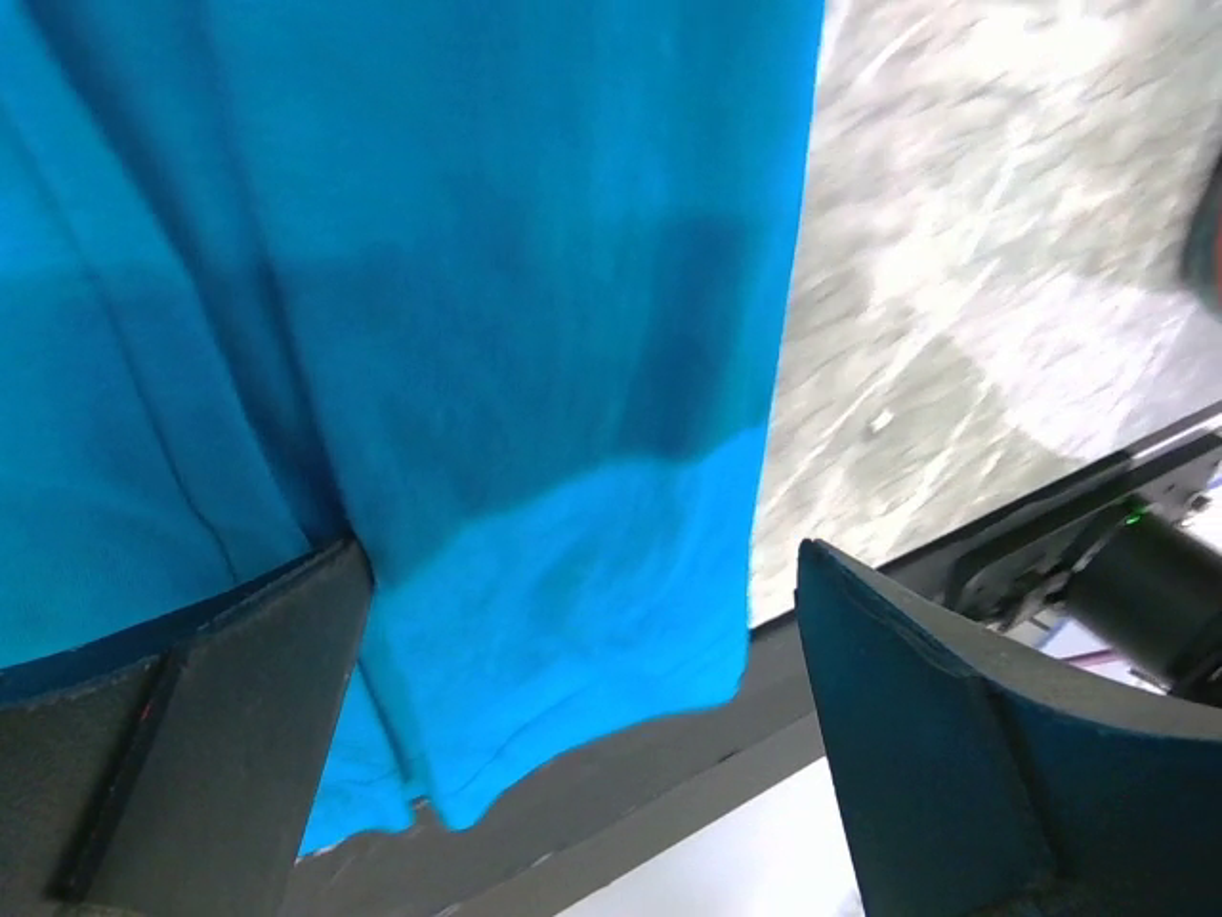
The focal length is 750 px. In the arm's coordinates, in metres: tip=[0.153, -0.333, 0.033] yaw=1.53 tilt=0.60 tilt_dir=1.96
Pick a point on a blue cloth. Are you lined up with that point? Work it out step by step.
Blue cloth: at (417, 276)
Going straight down, the gripper lands at: (546, 513)
Gap right in the image ≈ -0.019 m
Gap up in the image ≈ 0.056 m
Image right, in the arm's axes = (cos(yaw), sin(yaw)) = (cos(1.53), sin(1.53)) = (0.041, 0.999)
Image up, in the arm's axes = (-sin(yaw), cos(yaw)) = (-0.999, 0.041)
Move = gap right × image right + gap up × image up = -0.019 × (0.041, 0.999) + 0.056 × (-0.999, 0.041) = (-0.057, -0.017) m
Goal = tip + move = (0.153, -0.333) + (-0.057, -0.017) = (0.096, -0.350) m
Length of the move = √((-0.057)² + (-0.017)²) = 0.059 m
Lined up (within 0.02 m)? 0.059 ≥ 0.02, so no
